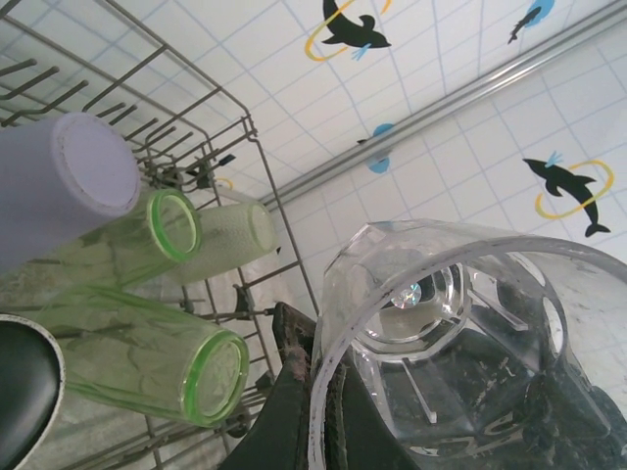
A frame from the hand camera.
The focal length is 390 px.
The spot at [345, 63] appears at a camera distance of 56.1 cm.
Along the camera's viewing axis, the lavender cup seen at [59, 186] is 18.5 cm out.
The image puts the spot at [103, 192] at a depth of 20.6 cm.
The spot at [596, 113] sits 69.0 cm from the camera.
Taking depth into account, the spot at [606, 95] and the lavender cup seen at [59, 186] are 85.7 cm apart.
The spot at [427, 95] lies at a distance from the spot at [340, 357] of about 74.5 cm.
